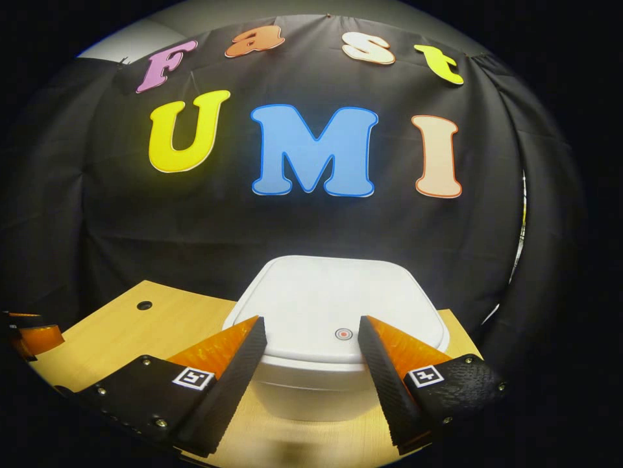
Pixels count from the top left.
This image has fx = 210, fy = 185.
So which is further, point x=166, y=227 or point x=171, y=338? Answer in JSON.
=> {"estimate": "point x=166, y=227"}
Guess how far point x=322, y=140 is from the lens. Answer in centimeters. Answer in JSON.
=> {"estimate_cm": 50.6}
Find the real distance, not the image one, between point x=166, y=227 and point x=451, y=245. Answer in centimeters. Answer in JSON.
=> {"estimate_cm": 93.7}
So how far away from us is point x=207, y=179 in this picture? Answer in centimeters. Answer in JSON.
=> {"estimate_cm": 53.3}
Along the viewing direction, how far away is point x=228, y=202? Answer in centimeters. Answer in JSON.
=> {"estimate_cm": 55.6}
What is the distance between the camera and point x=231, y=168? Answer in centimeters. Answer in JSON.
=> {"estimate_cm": 53.0}
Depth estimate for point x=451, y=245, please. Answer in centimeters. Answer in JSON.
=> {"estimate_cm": 57.3}
